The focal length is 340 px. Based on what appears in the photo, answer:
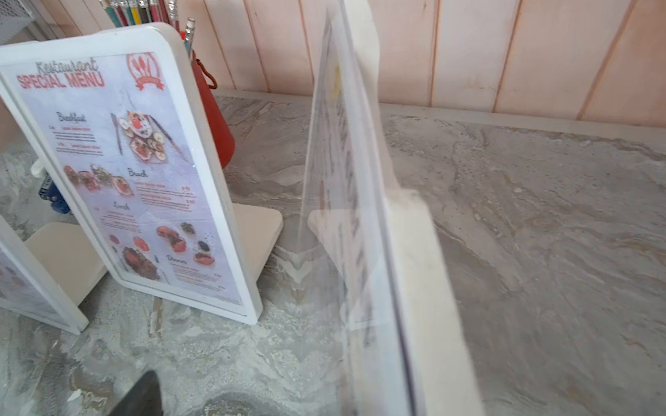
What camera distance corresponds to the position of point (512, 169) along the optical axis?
0.327 meters

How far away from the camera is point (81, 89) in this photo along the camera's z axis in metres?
0.174

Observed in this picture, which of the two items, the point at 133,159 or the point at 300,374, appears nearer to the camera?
the point at 133,159

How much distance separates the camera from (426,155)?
0.352 metres

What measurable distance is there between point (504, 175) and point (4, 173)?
72.2 centimetres

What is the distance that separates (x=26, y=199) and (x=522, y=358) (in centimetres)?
61.8

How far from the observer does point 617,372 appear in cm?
23.7

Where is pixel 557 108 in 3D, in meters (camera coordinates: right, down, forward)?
(0.215, -0.092, 0.368)

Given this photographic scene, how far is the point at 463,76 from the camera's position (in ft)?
1.240

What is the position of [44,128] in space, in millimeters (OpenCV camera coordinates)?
(-201, -52, 204)

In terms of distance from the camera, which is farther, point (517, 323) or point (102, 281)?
point (102, 281)

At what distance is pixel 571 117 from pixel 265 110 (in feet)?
1.083

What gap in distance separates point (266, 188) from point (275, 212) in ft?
0.128

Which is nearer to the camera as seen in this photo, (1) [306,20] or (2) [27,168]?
(1) [306,20]

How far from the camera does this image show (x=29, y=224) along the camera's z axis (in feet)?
1.329

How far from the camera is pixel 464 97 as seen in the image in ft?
1.290

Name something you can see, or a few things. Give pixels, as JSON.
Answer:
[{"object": "menu holder", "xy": [360, 57]}]

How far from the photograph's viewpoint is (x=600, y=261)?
27.3cm
